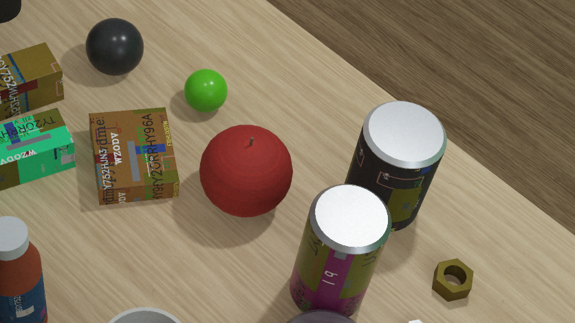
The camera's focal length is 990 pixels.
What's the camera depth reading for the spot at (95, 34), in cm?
95.0 centimeters
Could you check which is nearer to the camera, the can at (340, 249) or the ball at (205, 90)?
the can
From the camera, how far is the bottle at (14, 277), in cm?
72.7 centimeters
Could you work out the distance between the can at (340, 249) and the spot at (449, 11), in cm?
150.2 centimeters
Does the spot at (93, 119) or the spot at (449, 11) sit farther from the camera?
the spot at (449, 11)
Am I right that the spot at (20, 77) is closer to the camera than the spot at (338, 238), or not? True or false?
false
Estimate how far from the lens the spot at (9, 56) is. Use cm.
92.6 centimeters
